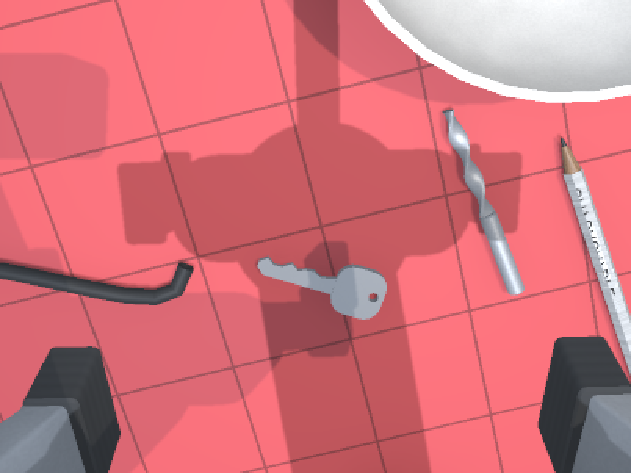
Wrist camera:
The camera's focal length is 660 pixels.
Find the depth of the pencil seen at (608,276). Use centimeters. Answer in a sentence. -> From the viewpoint of this photo, the pencil seen at (608,276) is 25.6 cm away.
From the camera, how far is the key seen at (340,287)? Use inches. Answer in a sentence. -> Measured from the camera, the key seen at (340,287) is 10.2 in away.
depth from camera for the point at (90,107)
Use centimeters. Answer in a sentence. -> The point at (90,107) appears at a camera distance of 24.0 cm.
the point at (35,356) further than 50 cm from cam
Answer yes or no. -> no
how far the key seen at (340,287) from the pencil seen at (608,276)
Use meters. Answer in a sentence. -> The segment joining the key seen at (340,287) and the pencil seen at (608,276) has a length of 0.105 m.
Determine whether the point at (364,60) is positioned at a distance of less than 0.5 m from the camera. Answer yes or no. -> yes
